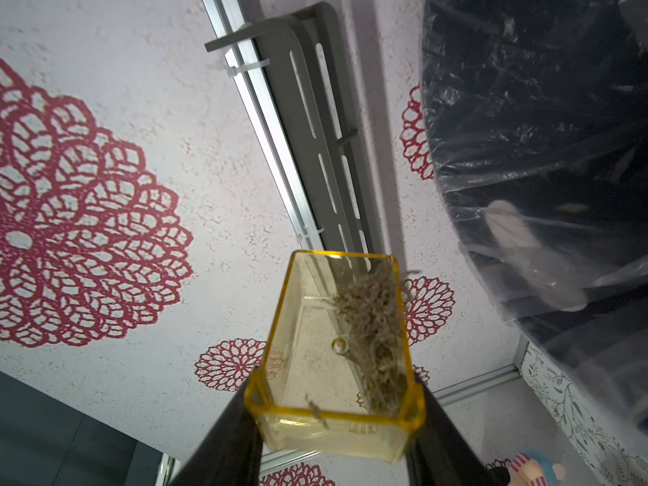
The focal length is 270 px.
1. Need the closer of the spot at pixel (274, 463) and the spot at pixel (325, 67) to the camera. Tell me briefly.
Should be the spot at pixel (325, 67).
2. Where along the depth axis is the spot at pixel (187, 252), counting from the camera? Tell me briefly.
Roughly 39.5 centimetres.
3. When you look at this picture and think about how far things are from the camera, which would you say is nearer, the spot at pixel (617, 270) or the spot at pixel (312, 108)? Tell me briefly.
The spot at pixel (617, 270), I think.
